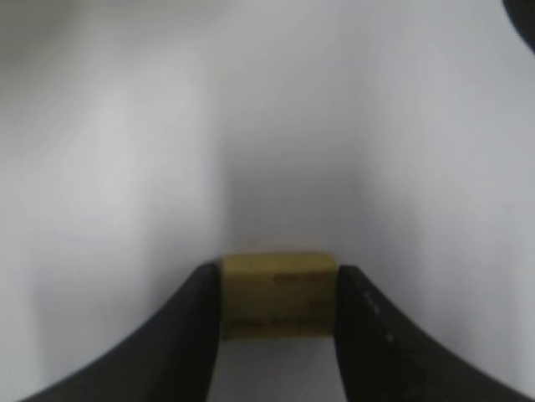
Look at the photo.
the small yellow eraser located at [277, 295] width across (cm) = 3.1
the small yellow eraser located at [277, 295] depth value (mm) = 113
